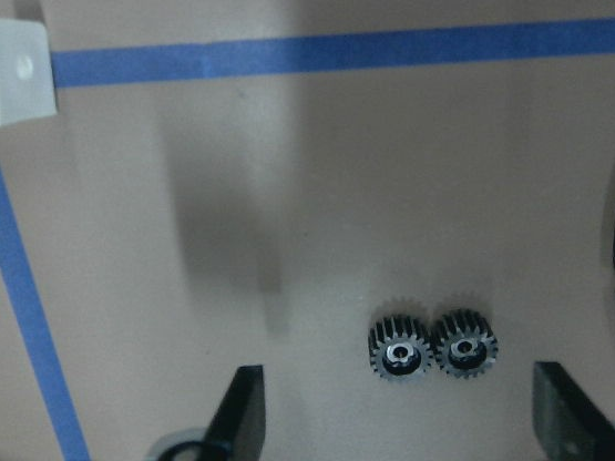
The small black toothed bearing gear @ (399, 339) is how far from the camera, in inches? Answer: 6.9
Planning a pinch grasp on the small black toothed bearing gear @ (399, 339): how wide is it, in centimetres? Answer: 2.1
